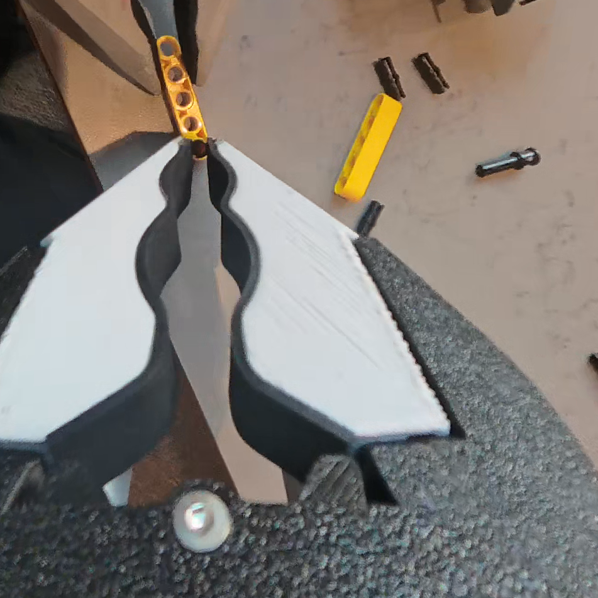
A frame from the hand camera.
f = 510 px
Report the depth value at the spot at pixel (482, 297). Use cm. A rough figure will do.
22 centimetres
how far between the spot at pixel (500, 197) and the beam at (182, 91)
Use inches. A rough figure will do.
5 inches
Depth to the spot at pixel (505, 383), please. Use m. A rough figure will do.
0.08 metres
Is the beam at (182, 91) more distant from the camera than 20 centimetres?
no
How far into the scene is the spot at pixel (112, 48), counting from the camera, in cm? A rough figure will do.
12 centimetres
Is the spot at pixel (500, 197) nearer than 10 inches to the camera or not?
yes
